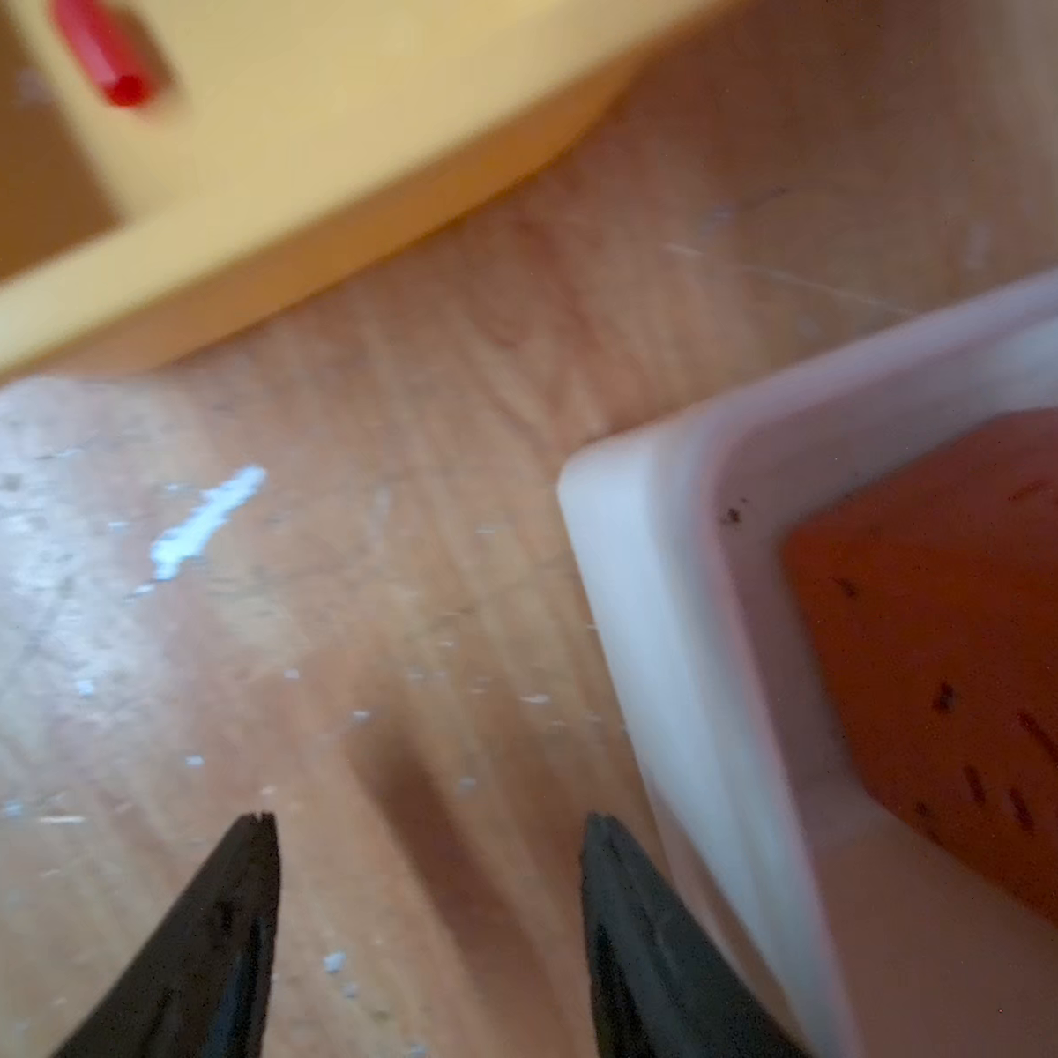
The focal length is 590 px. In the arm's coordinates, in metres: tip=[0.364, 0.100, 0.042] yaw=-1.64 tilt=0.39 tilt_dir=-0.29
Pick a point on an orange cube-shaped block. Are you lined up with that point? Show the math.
Orange cube-shaped block: at (1003, 582)
Spot straight below the gripper: (434, 766)
Offset right in the image: about 0.070 m
Offset up in the image: about 0.044 m
Image right, in the arm's axes = (cos(yaw), sin(yaw)) = (cos(-1.64), sin(-1.64)) = (-0.069, -0.998)
Image up, in the arm's axes = (-sin(yaw), cos(yaw)) = (0.998, -0.069)
Move = offset right * image right + offset up * image up = 0.070 * (-0.069, -0.998) + 0.044 * (0.998, -0.069) = (0.039, -0.073) m
Goal = tip + move = (0.364, 0.100) + (0.039, -0.073) = (0.403, 0.027) m
Length of the move = sqrt(0.039^2 + (-0.073)^2) = 0.083 m
Lined up (within 0.02 m)? 0.083 >= 0.02, so no
